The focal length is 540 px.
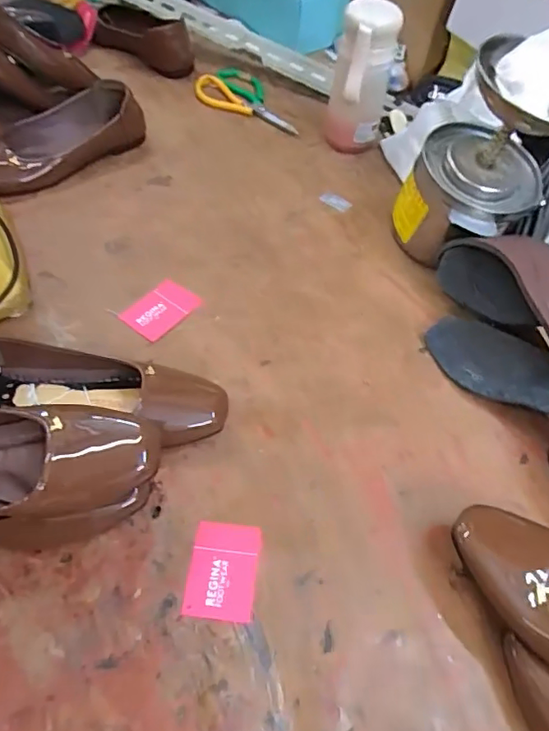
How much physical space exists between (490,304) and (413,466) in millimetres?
200

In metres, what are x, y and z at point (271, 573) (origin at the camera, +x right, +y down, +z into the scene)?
(-0.002, 0.168, 0.437)

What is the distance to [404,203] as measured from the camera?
2.156 feet

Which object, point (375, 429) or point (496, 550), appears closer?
point (496, 550)

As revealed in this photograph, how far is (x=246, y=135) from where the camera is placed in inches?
31.29

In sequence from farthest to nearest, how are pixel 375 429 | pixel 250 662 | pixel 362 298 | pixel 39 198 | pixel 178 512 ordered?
pixel 39 198 > pixel 362 298 > pixel 375 429 > pixel 178 512 > pixel 250 662

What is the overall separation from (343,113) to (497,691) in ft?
2.162

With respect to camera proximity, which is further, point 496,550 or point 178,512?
point 178,512

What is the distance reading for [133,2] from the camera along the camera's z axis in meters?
0.907

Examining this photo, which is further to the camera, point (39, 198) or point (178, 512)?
point (39, 198)

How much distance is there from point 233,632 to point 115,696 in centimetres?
9.1

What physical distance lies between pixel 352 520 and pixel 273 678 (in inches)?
5.40

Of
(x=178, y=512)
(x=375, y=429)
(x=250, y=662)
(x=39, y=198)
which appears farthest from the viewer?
(x=39, y=198)

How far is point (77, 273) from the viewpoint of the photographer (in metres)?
0.615

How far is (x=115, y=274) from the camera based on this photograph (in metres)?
0.617

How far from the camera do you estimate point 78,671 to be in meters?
0.391

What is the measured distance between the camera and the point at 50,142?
2.384 ft

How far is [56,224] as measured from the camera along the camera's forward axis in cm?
65.8

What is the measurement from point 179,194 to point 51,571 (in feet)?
1.580

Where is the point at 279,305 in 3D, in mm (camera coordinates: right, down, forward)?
(5, -66, 597)

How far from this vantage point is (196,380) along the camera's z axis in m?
0.511

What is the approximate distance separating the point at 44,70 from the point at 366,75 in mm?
440

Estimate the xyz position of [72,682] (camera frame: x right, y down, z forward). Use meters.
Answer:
(-0.143, 0.226, 0.386)
